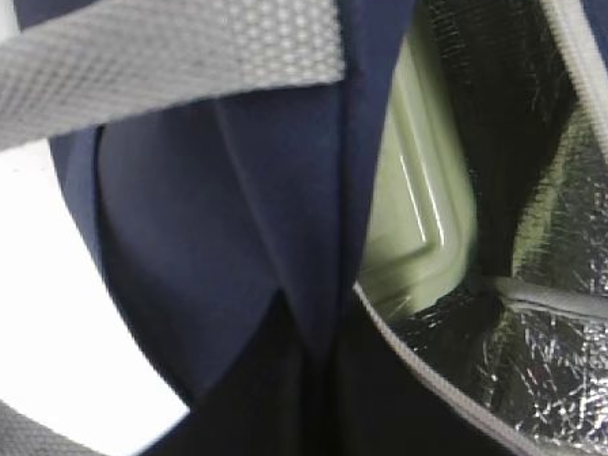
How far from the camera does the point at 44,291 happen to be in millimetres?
284

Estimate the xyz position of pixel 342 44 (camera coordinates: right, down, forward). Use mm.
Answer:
(5, -23, 81)

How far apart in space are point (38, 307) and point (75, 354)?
0.026 meters

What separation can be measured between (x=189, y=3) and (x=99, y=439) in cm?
26.6

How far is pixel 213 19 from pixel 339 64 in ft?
0.053

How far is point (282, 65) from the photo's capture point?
0.081 meters

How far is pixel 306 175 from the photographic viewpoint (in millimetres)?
86

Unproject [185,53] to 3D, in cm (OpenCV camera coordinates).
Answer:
(-1.4, -2.1, 8.0)

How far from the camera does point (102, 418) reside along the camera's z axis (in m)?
0.300

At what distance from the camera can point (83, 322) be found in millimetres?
290

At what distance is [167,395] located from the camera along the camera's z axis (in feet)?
1.001

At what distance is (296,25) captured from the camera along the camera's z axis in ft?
0.260

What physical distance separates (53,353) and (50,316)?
0.016 m

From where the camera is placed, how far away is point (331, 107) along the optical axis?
0.272 feet

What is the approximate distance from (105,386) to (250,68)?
0.248 metres

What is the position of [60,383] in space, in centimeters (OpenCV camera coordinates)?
(-10.5, 6.7, 29.3)

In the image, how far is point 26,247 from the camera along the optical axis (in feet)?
0.915
